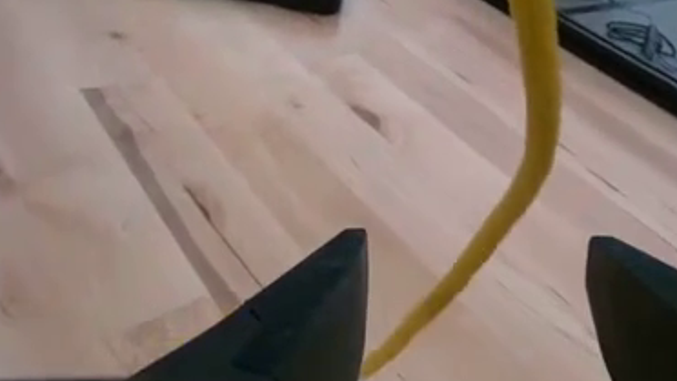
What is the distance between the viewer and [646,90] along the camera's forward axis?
0.425 meters

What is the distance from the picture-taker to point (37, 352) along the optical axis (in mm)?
224

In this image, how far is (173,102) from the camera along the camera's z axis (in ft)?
1.142

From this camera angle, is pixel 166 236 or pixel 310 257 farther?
pixel 166 236

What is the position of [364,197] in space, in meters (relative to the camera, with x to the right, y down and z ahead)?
(0.015, 0.004, 0.304)

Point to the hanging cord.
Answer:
(541, 99)

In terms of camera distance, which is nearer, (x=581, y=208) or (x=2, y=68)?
(x=581, y=208)

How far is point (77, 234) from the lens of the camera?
26.7 cm

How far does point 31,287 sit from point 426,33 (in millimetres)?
330

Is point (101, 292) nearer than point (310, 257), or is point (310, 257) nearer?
point (310, 257)

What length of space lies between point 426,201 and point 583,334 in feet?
0.332

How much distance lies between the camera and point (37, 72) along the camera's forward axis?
35.6 cm

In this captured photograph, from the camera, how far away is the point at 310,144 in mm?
333

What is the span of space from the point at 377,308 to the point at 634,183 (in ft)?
0.639

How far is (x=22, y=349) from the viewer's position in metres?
0.224

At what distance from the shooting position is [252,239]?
0.274 meters

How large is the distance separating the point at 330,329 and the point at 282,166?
0.788 ft

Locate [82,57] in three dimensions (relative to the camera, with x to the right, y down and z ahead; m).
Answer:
(-0.150, -0.080, 0.373)
